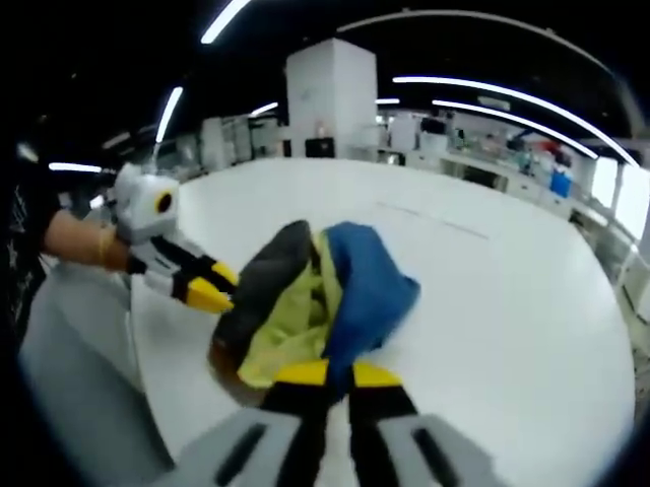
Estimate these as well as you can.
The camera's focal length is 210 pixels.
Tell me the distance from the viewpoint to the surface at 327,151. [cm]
~255.3 cm

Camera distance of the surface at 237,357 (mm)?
~172 mm

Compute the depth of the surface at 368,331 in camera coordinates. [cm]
~12.9 cm

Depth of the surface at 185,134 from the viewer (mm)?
~3799 mm

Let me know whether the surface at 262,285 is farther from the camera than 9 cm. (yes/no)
yes

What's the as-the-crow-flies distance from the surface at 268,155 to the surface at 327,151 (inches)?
~150.5 in

